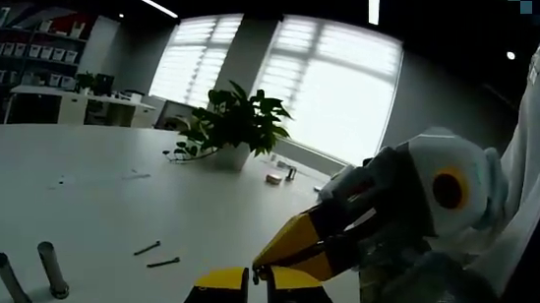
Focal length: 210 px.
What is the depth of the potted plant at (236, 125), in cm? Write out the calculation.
Actual span ≈ 40.3 cm
Edges: (193, 118), (289, 134)
Apparent span = sqrt((289 - 193)^2 + (134 - 118)^2) = 97 px
Distance = focal length * actual span / apparent span = 210 * 40.3 / 97 = 87.2 cm
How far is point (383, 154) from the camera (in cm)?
13.3
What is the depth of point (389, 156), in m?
0.131
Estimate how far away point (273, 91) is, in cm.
258.6
